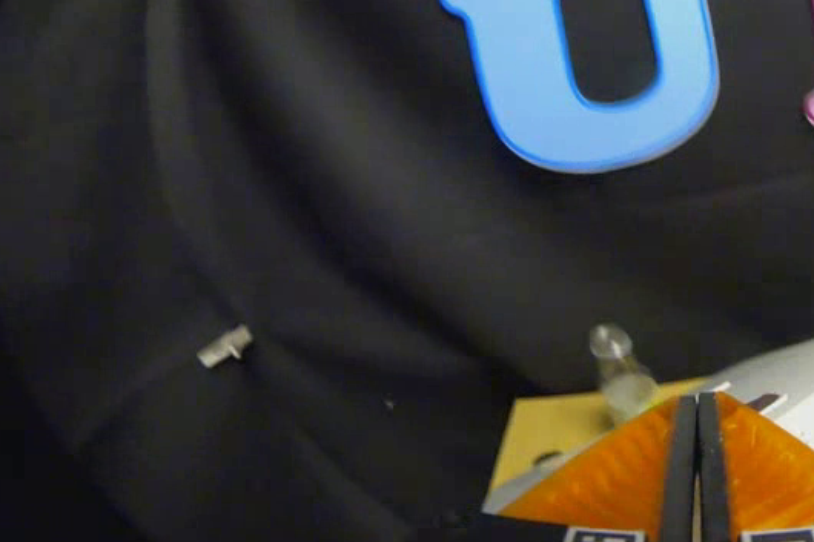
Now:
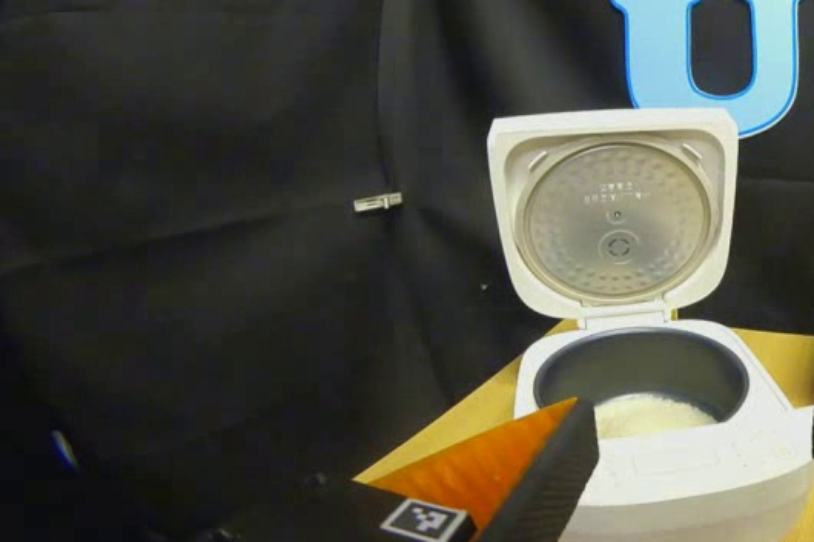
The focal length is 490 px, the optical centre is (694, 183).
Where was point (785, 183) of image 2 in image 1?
[728, 192]
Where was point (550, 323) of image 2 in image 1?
[501, 419]
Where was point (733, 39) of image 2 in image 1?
[623, 24]
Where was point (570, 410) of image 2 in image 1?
moved
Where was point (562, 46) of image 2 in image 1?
[388, 80]
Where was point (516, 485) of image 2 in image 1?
on the gripper
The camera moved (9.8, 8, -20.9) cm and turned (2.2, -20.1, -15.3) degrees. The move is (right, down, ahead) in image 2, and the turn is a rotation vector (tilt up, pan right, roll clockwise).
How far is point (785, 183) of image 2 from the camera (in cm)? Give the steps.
Match in image 1: (728, 192)
Lens distortion: small
Corrected for the turn = (728, 192) rotated by (-2.2, 20.1, 15.3) degrees = (904, 246)
Disparity in x = 904 - 785 = 119 px
Pixels from centre = 904 - 694 = 210 px
Depth = (focal length * move right - pixels from centre * move ahead) / disparity = (490 * 9.8 - 210 * (-20.9)) / 119 = (4802 - (-4389)) / 119 = 9191 / 119 = 77.2 cm
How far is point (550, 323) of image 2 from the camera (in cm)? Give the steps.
Match in image 1: (501, 419)
Lens distortion: too large to triangulate
Depth by eye ≈ 93.8 cm
